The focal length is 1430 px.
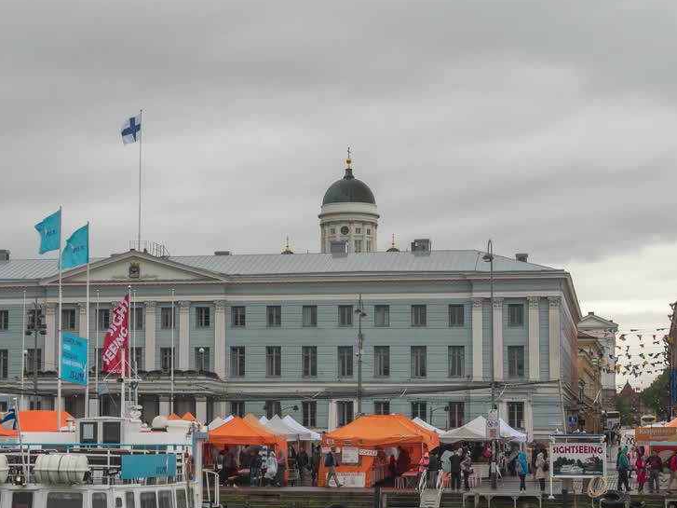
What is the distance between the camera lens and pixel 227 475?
58223 millimetres

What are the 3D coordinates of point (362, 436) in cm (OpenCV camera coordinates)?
(94, 705, 5501)

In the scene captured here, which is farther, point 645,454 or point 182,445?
point 645,454

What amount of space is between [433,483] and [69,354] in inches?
672

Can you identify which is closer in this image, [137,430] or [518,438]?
[137,430]

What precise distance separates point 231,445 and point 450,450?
972cm

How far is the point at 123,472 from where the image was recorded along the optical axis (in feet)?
125

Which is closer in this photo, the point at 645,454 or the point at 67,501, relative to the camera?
the point at 67,501

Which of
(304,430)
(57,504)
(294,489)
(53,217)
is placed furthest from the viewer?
(304,430)

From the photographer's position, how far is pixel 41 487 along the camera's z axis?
36827 millimetres

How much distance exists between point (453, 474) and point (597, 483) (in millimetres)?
6361

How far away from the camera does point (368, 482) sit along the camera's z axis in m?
57.0

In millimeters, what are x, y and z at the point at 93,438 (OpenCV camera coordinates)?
(-6996, 5280, 41154)

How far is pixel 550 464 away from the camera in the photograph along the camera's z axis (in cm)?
5111

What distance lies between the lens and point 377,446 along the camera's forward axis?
5679 centimetres

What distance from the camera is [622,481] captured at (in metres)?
51.0

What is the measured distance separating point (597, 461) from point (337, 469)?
11.4 meters

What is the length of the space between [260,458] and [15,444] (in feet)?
69.3

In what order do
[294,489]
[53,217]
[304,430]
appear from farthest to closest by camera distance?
1. [304,430]
2. [294,489]
3. [53,217]

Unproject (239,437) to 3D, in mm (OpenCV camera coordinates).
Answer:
(-3882, 7232, 56364)

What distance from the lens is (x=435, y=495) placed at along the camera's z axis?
5008 cm

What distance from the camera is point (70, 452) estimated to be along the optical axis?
129 feet

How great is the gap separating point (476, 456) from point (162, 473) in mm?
31654
